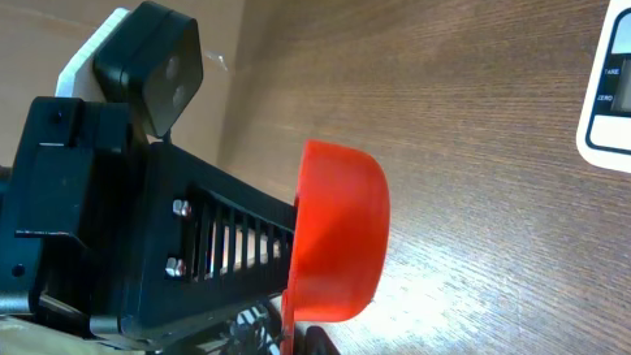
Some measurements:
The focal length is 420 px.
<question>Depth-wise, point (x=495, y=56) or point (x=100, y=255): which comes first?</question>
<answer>point (x=100, y=255)</answer>
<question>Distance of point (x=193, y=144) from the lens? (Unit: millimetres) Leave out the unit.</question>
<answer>857</answer>
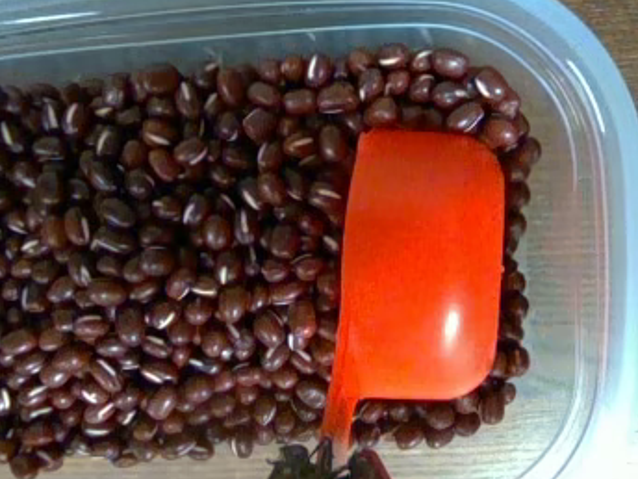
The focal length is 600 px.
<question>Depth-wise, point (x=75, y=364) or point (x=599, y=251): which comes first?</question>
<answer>point (x=75, y=364)</answer>
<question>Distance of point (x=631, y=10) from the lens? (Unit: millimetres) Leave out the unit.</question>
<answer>167</answer>
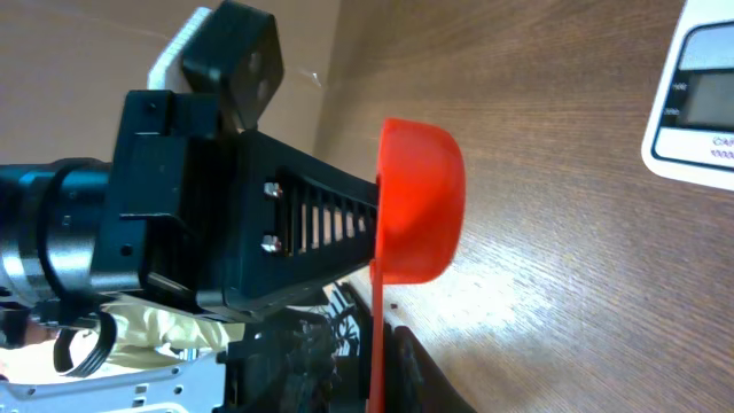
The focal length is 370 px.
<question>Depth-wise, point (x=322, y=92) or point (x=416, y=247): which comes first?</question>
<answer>point (x=416, y=247)</answer>
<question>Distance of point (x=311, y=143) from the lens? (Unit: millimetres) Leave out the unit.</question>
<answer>871</answer>
